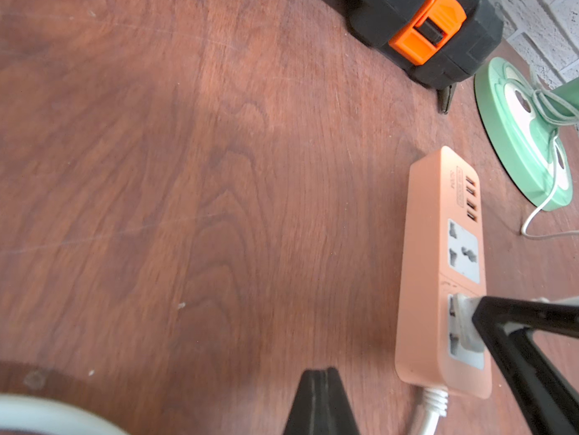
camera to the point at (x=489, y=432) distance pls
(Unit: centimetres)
About 17.5 centimetres.
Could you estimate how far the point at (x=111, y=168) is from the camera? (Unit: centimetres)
Somewhere near 12.1 centimetres.
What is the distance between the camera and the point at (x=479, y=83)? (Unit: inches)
12.6 inches, roughly.
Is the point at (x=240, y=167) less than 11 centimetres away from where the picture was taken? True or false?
false
